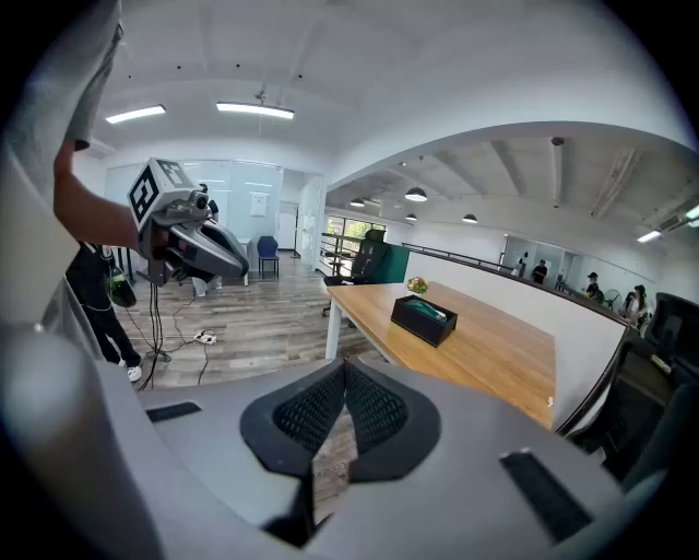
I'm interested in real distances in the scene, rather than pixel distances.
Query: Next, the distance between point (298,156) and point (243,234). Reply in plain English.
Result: The real-world distance between point (298,156) and point (243,234) is approximately 2.15 m.
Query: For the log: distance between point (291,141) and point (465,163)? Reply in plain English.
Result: The real-world distance between point (291,141) and point (465,163) is approximately 4.47 m.
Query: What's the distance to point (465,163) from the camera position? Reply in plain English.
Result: In camera coordinates, point (465,163) has a depth of 3.37 m.
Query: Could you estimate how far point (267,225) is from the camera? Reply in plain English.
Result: Judging by eye, point (267,225) is 3.37 m from the camera.
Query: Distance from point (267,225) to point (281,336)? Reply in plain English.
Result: Going straight from point (281,336) to point (267,225) covers 2.78 m.
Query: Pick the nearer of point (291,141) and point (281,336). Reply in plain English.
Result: Comparing point (291,141) and point (281,336), the smaller distance from the camera belongs to point (281,336).
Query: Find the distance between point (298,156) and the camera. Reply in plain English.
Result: The camera is separated from point (298,156) by 3.16 m.
